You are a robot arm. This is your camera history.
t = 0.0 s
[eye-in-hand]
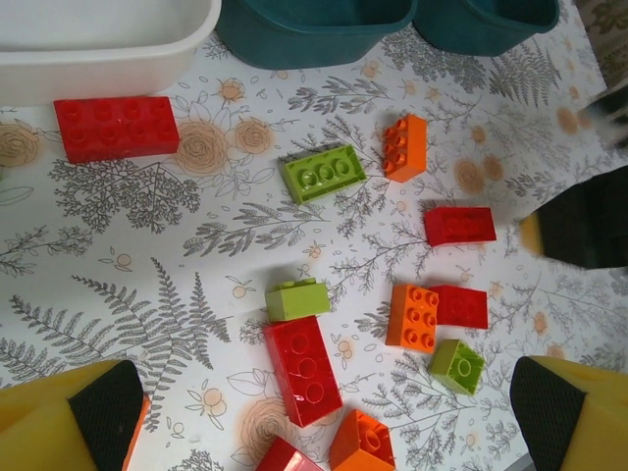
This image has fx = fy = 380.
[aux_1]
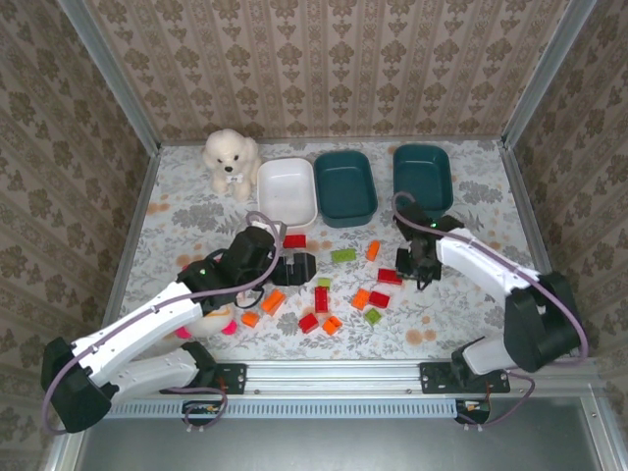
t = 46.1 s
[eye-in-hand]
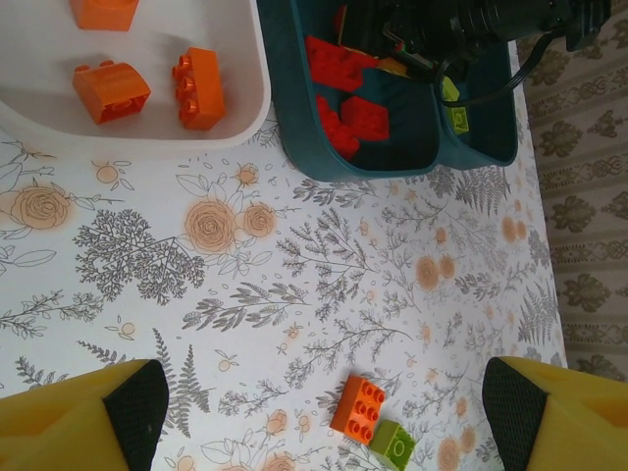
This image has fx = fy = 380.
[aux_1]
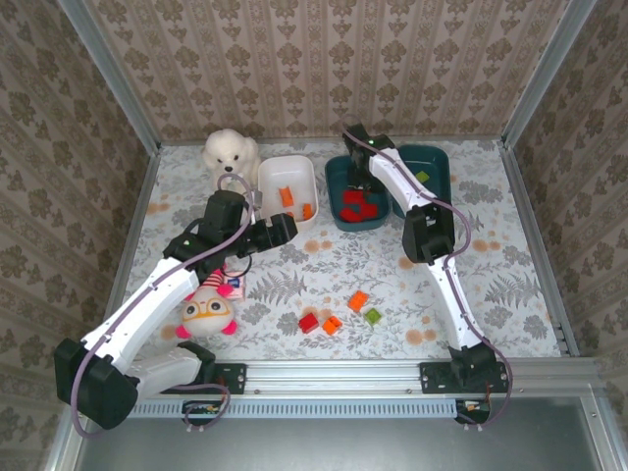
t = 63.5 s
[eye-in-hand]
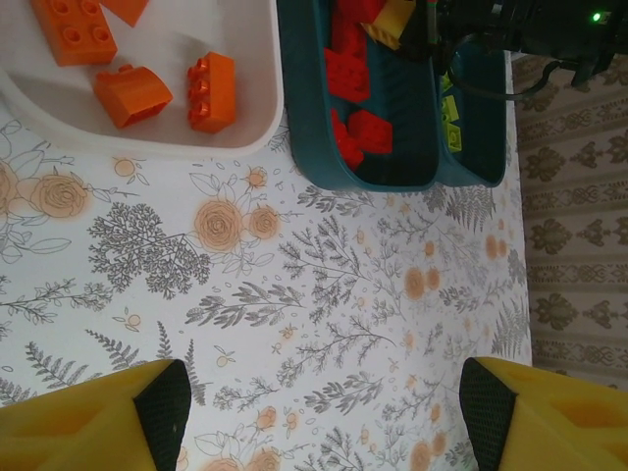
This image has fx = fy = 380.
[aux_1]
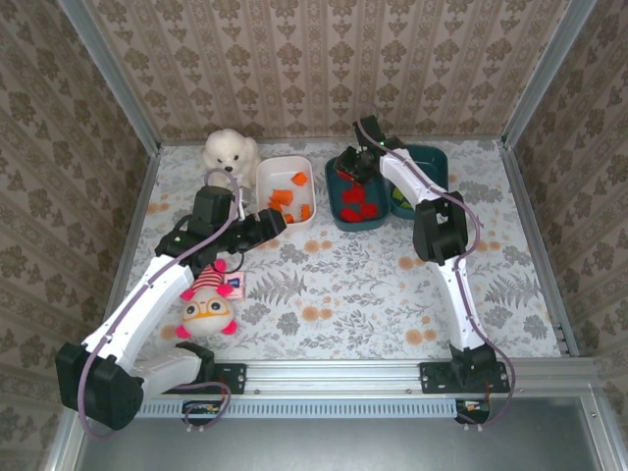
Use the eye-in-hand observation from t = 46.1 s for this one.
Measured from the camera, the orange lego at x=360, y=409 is 0.323 metres away.
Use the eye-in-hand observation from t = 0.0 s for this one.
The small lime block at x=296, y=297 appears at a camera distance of 0.240 metres.
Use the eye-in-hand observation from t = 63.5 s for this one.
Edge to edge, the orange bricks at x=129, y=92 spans 0.041 metres.
